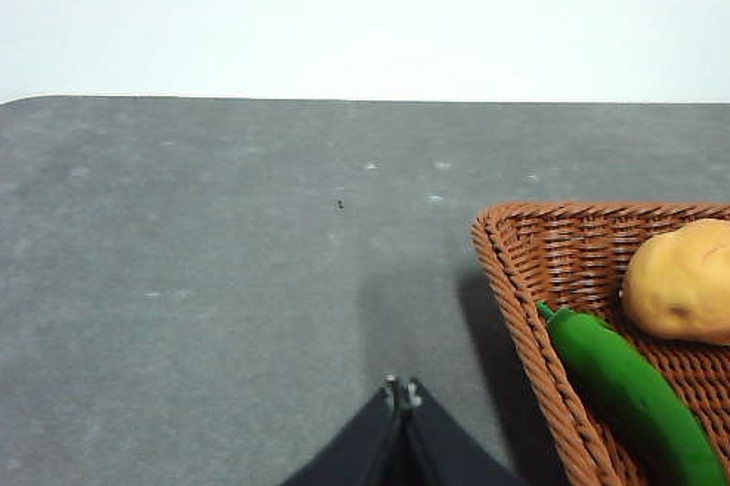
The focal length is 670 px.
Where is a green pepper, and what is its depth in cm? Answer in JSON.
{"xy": [643, 414], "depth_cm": 27.3}
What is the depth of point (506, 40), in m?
0.752
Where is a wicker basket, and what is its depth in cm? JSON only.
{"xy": [540, 339], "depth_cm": 26.9}
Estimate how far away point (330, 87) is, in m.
0.755
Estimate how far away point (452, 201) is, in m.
0.534
